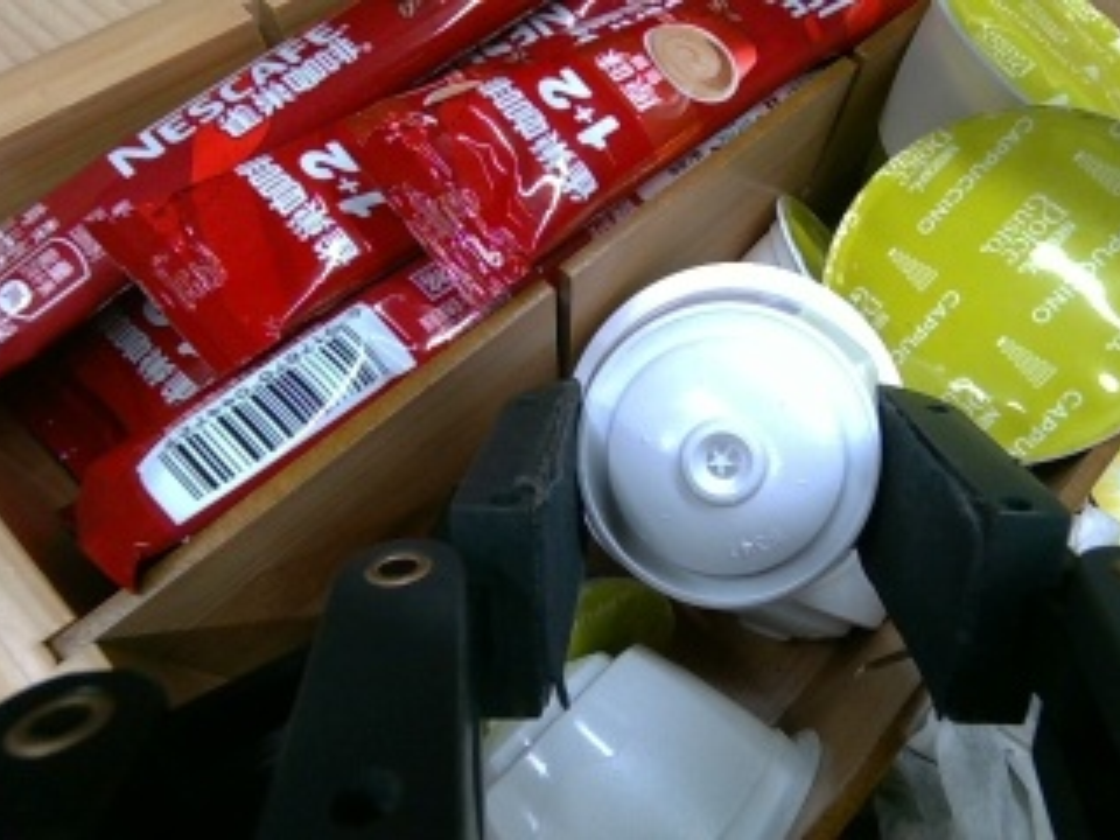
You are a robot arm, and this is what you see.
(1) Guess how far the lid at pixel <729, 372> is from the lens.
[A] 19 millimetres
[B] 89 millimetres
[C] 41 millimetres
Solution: [B]
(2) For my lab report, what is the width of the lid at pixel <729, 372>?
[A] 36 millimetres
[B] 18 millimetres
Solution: [A]
